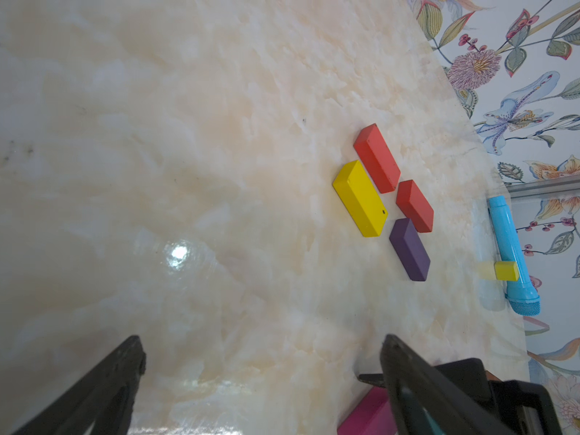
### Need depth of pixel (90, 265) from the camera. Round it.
about 9 cm

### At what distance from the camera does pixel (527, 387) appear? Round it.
about 16 cm

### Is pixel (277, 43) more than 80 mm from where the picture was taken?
yes

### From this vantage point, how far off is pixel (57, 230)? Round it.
about 9 cm

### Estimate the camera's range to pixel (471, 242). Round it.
about 46 cm

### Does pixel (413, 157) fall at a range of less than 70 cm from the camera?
yes

